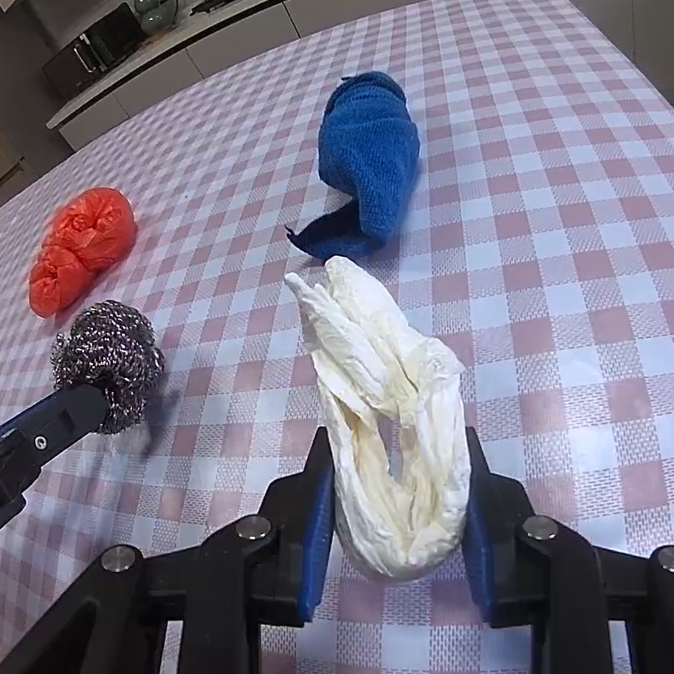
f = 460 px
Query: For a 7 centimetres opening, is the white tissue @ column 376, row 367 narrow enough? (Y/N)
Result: Y.
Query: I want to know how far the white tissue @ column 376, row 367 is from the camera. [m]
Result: 0.12 metres.
